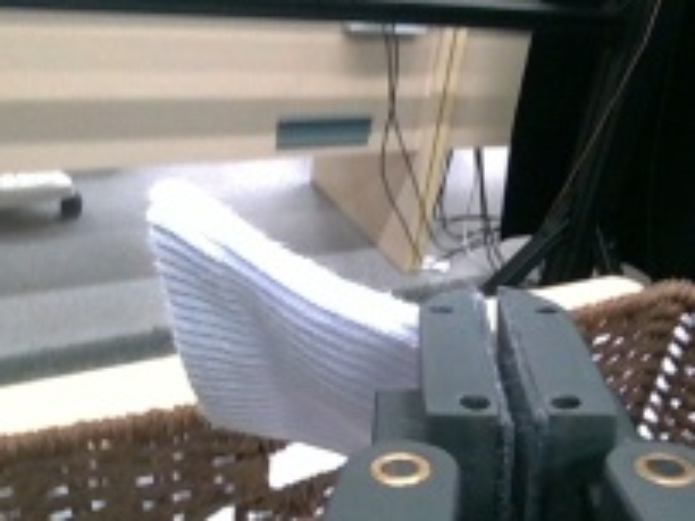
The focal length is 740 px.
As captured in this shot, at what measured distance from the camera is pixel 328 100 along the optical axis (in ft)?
5.049

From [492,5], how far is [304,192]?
1042 mm

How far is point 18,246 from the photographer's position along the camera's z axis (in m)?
1.745

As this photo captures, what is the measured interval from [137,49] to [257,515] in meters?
1.192

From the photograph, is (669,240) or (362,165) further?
(362,165)

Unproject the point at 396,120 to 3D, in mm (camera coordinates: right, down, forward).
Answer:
(111, -301, 1624)

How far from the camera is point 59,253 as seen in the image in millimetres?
1734

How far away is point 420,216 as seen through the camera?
1.784 m

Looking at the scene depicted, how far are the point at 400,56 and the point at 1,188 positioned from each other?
0.955 meters

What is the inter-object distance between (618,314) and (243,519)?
19.9 centimetres

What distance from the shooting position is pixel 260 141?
1.525 m

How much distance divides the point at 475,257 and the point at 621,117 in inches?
24.40

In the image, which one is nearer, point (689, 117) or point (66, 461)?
point (66, 461)

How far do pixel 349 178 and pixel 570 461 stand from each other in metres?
1.949

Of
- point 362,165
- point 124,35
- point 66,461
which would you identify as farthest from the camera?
point 362,165

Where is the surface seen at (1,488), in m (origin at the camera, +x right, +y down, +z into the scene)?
(-0.107, 0.071, 0.235)

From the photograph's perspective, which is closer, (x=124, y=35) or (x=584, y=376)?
(x=584, y=376)

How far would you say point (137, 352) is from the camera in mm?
1445

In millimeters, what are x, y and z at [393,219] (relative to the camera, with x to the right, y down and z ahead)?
(118, -99, 1840)

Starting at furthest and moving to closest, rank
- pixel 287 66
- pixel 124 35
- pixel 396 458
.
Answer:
pixel 287 66, pixel 124 35, pixel 396 458

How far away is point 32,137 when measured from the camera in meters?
1.339

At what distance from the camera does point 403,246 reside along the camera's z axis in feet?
6.036

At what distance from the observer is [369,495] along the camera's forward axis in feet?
0.217
